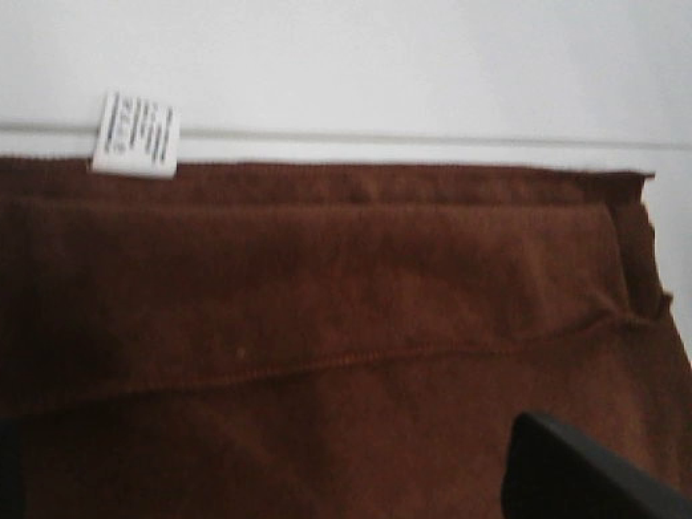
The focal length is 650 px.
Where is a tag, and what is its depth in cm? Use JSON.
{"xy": [136, 133], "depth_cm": 21.9}
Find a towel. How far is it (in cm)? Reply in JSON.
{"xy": [280, 400], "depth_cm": 21.8}
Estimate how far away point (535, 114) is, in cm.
32.5
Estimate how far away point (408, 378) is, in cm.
24.3
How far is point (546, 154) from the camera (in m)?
0.319
